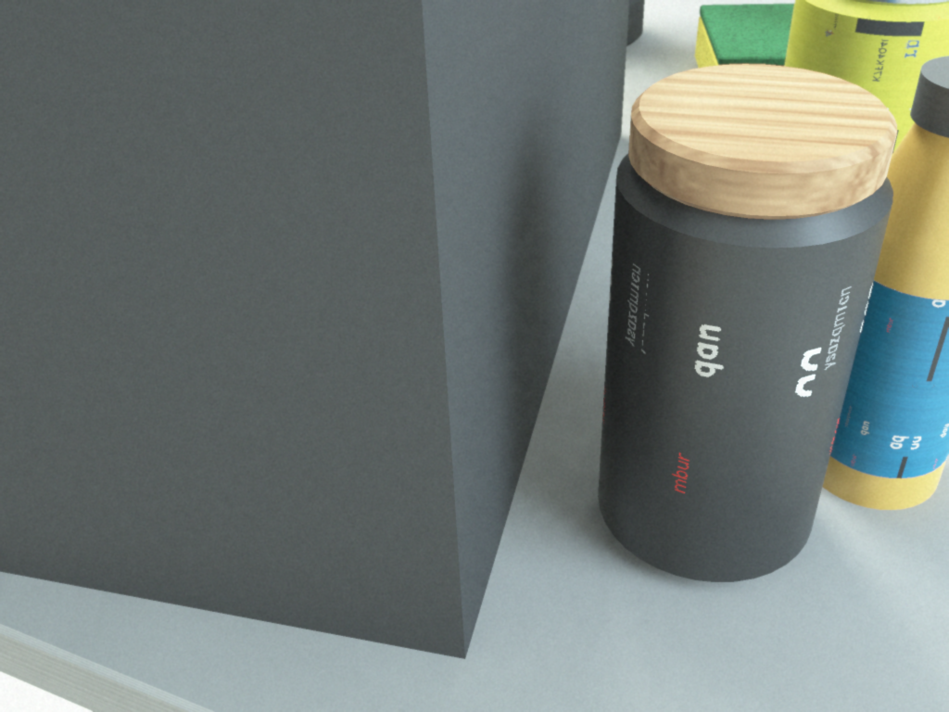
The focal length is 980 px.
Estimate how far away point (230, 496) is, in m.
0.275
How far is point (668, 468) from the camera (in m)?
0.285
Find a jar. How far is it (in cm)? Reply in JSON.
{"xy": [736, 310], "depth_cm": 24.5}
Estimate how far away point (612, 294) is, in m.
0.281
